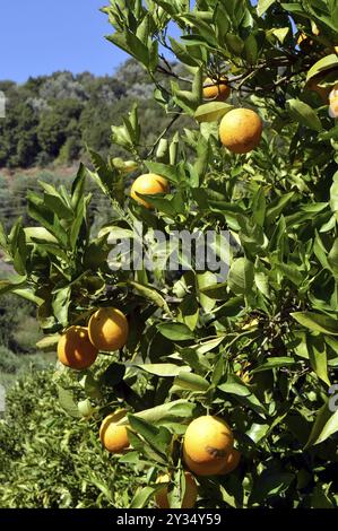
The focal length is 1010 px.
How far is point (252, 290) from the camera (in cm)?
143.5
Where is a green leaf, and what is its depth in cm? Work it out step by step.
Pixel: (166, 412)
Edge pixels: (118, 423), (196, 407)
Size in the image = √((196 - 118)² + (423 - 407)²) = 80 px
Real size ≈ 11.7 cm
Distance from the camera = focal length · real size / size in the image = 1010 · 11.7 / 80 = 147.7 cm
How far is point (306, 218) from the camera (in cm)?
150.0
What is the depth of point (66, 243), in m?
1.509
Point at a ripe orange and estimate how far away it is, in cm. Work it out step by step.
Pixel: (207, 440)
Edge pixels: (184, 452), (228, 427)
Size in the image = √((228 - 184)² + (452 - 427)²) = 51 px
Real size ≈ 7.1 cm
Distance from the camera = focal length · real size / size in the image = 1010 · 7.1 / 51 = 140.6 cm
